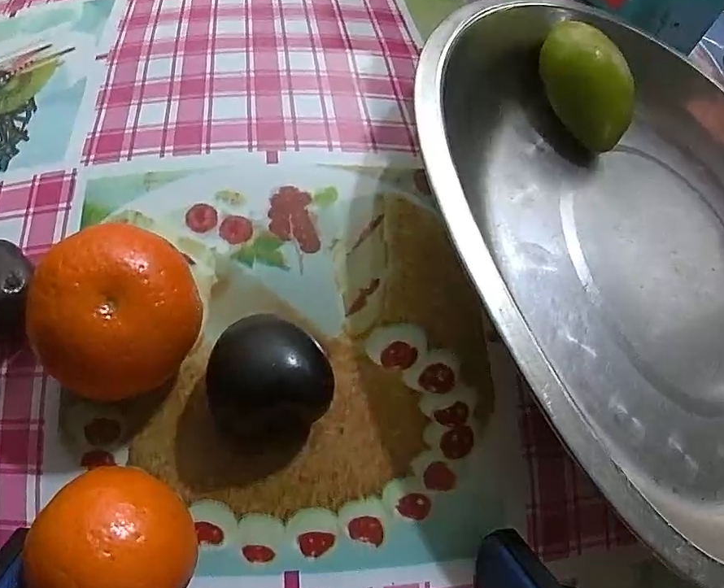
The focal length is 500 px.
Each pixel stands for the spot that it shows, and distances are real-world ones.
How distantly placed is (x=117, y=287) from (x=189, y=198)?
0.056 metres

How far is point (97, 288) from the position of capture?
0.288 feet

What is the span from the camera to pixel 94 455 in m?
0.102

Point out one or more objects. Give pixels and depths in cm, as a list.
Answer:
- dark plum [268, 374]: 9.9 cm
- metal tray [671, 352]: 14.8 cm
- orange [110, 555]: 6.7 cm

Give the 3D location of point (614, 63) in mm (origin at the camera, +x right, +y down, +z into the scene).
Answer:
(100, -92, 161)

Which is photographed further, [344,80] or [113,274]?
[344,80]

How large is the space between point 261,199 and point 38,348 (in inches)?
2.99

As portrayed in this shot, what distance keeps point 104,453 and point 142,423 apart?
1.2cm

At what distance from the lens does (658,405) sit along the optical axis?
0.452 ft

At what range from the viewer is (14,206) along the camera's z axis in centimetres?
12.9

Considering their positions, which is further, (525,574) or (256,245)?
(256,245)

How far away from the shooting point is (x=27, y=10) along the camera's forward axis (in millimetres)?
179

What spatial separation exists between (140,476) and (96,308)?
0.034m

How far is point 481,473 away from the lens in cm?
11.8

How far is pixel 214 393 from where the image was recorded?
10.0 cm

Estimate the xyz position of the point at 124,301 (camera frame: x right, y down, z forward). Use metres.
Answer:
(-0.046, 0.000, 0.090)

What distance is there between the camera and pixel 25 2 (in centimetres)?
18.1

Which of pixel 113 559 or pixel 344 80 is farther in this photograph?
pixel 344 80
